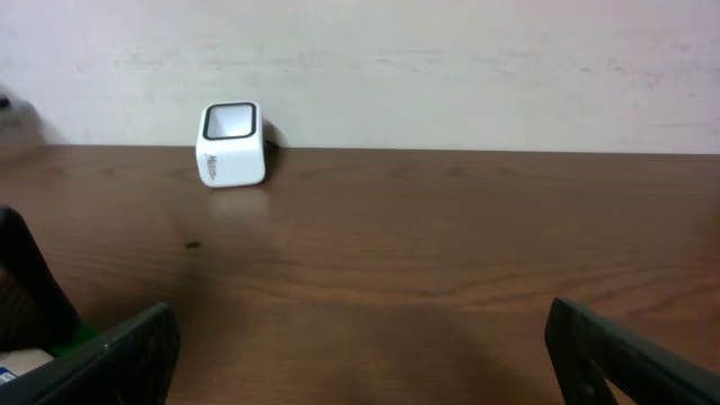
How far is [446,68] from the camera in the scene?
1.774 ft

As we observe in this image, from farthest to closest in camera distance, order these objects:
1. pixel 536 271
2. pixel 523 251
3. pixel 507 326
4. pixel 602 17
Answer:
1. pixel 602 17
2. pixel 523 251
3. pixel 536 271
4. pixel 507 326

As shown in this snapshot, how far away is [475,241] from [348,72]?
0.322 metres

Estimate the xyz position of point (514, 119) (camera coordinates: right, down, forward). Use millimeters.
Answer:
(248, -127, 571)

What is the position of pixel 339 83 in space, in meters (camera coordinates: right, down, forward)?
(-0.027, -0.182, 0.567)

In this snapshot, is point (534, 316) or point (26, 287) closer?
point (26, 287)

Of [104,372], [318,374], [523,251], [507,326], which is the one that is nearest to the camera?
[104,372]

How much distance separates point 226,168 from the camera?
48.6 centimetres

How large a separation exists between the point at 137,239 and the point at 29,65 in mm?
438

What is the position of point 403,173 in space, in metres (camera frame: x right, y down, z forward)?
(0.068, -0.039, 0.534)

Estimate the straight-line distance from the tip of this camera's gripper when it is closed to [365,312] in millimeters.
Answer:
226

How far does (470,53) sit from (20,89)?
2.450ft

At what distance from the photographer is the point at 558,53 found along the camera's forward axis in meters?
0.516

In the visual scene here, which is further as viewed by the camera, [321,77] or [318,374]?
[321,77]

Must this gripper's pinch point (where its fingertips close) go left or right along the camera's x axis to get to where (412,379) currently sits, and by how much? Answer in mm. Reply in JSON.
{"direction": "right", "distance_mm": 40}

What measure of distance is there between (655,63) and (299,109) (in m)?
0.523

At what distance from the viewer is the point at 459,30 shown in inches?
20.19

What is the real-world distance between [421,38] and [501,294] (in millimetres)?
374

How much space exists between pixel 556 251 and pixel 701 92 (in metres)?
0.389

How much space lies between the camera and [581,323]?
0.081 meters

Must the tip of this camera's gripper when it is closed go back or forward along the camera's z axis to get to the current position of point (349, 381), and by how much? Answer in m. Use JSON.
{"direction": "forward", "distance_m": 0.163}

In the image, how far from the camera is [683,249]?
1.234 ft

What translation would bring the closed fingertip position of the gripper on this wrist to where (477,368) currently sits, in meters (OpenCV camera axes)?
(0.088, 0.087, 0.170)

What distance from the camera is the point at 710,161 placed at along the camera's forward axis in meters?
0.553

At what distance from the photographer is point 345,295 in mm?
329

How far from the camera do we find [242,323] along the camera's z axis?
0.304 m

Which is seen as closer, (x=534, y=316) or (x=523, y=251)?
(x=534, y=316)
